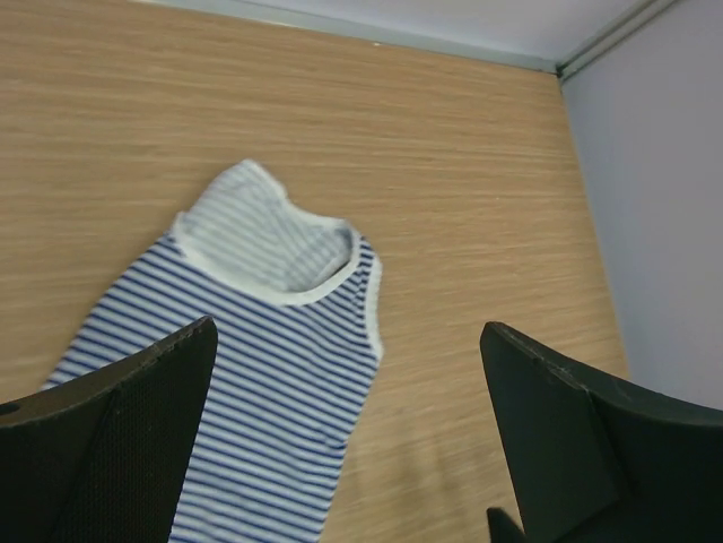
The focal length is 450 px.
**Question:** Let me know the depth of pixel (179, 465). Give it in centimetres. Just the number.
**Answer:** 11.5

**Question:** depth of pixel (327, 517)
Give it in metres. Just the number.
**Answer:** 0.421

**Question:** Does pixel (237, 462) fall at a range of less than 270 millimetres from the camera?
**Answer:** No

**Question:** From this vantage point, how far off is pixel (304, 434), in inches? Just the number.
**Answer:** 16.7

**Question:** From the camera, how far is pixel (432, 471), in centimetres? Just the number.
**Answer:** 47.7

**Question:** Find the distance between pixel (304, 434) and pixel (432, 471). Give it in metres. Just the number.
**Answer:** 0.153

